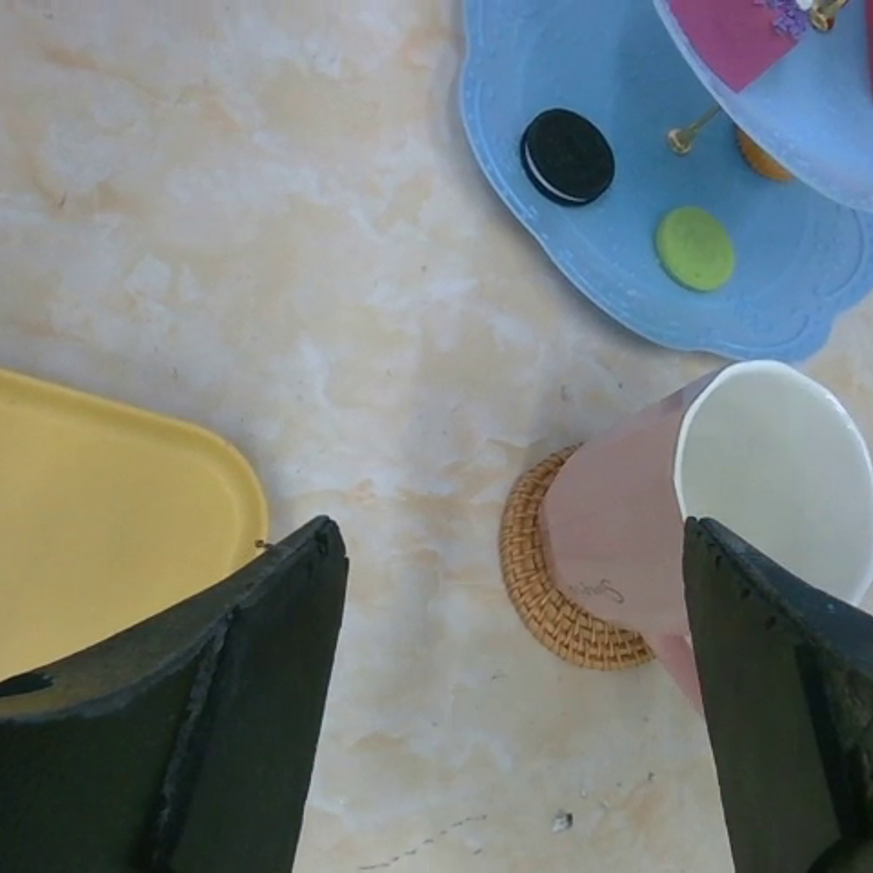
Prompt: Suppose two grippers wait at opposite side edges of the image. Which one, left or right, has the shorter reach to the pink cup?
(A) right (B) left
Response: (A) right

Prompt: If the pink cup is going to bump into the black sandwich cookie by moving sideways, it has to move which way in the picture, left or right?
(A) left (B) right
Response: (A) left

